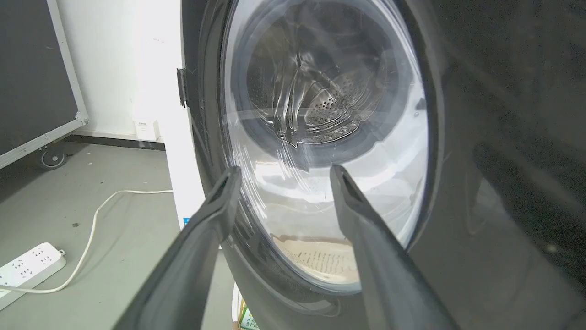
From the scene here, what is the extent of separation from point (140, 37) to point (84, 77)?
323mm

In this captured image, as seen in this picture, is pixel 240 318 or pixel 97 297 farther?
pixel 97 297

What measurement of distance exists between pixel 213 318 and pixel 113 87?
982mm

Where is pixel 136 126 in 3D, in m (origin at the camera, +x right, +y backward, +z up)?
(-0.693, -0.996, 0.153)

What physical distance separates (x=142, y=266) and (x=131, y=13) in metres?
0.866

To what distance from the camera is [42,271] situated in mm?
510

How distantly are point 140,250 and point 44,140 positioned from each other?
594 millimetres

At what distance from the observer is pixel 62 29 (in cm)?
76.4

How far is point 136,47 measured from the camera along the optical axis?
84.6 centimetres

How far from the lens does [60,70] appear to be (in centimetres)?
78.8

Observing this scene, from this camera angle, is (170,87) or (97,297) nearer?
(170,87)

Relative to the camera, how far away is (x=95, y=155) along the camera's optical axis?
99.2 centimetres

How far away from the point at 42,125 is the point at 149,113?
1.169ft

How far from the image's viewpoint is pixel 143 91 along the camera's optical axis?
3.070 feet

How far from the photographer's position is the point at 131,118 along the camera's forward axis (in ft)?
3.268

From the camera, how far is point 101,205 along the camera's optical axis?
0.742 m

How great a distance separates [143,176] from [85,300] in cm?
49.2

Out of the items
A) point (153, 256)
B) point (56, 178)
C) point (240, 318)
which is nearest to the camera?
point (240, 318)

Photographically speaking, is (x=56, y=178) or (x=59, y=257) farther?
(x=56, y=178)

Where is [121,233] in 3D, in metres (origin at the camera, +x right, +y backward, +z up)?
(-0.503, -0.656, -0.219)

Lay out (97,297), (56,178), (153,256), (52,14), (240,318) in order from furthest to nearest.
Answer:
(56,178) → (52,14) → (153,256) → (97,297) → (240,318)

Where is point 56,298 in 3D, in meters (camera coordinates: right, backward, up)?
(-0.540, -0.484, -0.320)

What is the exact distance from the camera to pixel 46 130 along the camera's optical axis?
2.534 ft
